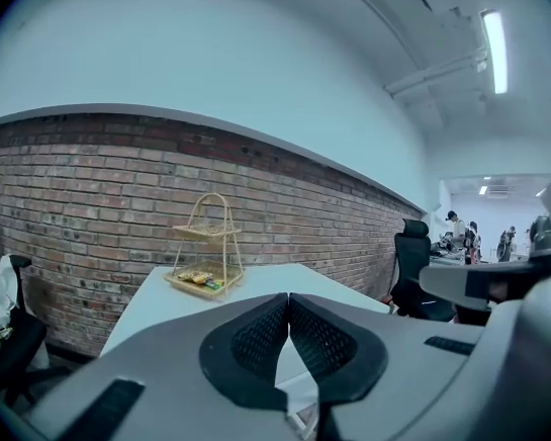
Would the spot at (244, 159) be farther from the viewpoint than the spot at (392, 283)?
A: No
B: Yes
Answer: A
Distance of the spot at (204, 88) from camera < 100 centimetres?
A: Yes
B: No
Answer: A
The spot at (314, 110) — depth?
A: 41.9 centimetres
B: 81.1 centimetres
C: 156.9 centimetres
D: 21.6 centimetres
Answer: B
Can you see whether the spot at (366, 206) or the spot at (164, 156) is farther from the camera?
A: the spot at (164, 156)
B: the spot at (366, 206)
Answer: B
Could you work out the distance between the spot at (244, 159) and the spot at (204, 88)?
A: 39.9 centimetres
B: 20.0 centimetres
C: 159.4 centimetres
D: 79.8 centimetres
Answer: A
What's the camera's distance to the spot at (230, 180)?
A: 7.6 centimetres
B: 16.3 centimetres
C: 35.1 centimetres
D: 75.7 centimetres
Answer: D
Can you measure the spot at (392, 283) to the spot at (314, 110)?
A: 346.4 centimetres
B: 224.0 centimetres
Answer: B
